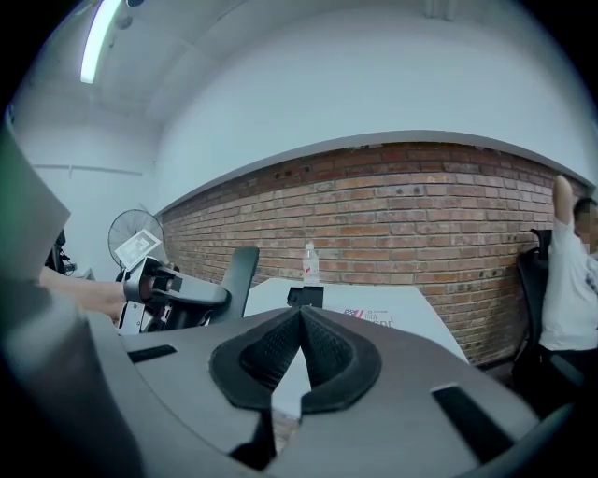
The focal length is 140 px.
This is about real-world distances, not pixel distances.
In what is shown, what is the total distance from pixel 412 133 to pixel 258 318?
78.7 cm

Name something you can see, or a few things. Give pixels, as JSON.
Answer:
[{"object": "handset", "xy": [240, 277]}]

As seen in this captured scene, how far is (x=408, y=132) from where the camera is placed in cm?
41.6

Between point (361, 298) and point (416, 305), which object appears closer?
point (416, 305)

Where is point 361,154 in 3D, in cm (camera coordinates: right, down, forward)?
(31.1, -42.9, 62.2)

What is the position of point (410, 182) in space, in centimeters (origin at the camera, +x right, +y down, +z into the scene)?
(52.4, -26.6, 54.0)

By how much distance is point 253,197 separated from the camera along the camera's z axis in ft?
3.00

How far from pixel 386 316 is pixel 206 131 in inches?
66.53

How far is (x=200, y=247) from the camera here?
1268 millimetres

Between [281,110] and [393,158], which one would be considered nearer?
[393,158]

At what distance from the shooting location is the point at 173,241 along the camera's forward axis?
1.62m

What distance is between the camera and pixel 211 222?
114.5 centimetres

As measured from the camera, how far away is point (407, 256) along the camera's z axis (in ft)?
1.87

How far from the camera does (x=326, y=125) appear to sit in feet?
1.77

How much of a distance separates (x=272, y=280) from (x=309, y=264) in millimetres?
349

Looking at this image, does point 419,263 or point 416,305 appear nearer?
point 416,305

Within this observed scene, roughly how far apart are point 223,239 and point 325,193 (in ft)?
2.89

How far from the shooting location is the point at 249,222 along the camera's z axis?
3.096 ft
